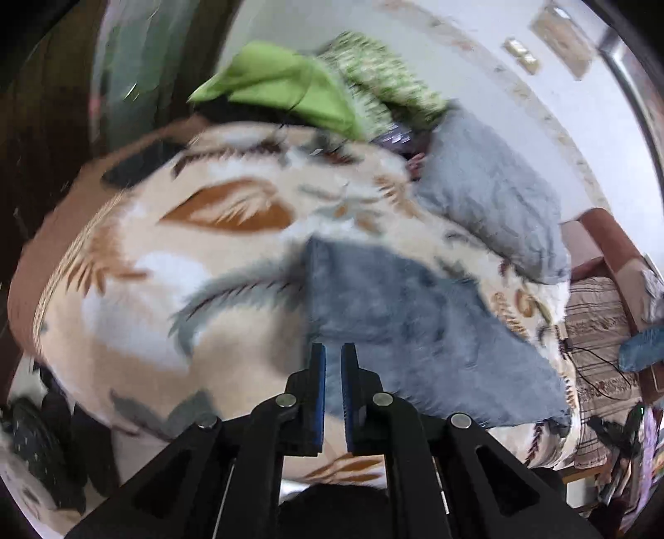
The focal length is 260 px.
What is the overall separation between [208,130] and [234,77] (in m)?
0.156

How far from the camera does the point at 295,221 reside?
31.9cm

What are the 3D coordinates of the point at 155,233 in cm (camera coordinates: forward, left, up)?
(21.7, 18.4, 5.5)

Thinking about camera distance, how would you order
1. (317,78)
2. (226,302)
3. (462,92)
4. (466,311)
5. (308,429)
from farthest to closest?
(462,92), (317,78), (466,311), (226,302), (308,429)

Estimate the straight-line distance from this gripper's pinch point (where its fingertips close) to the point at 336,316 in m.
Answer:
0.081

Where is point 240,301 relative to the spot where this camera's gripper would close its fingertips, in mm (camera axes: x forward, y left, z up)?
(96, 83, 20)

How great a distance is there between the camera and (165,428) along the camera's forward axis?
0.481 ft

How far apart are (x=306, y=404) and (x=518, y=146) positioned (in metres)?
1.222

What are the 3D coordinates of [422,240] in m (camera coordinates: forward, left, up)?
(0.467, -0.178, 0.088)

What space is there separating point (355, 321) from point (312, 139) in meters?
0.415

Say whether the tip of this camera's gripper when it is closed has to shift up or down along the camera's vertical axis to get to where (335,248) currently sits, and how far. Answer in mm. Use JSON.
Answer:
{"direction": "up", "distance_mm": 71}

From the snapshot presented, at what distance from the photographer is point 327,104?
431 mm

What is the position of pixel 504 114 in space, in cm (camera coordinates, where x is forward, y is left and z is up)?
(66.7, -69.4, 68.6)

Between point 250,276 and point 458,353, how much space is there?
256mm

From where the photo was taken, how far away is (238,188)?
299mm

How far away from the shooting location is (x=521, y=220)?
0.571 meters

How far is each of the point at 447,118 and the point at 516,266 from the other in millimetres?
505

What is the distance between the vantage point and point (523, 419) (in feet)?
0.928

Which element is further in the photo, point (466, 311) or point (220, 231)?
point (466, 311)

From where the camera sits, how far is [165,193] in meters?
0.248

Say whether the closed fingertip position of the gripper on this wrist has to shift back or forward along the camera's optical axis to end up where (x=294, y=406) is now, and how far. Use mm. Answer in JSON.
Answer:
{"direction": "back", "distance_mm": 59}

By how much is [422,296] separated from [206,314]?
22.9 cm

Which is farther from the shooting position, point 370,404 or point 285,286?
point 285,286

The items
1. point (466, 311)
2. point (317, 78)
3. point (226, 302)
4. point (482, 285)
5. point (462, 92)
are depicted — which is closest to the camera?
point (226, 302)

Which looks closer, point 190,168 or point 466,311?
point 190,168

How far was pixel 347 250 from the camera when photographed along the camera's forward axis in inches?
10.12

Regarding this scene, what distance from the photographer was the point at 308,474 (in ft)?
0.599
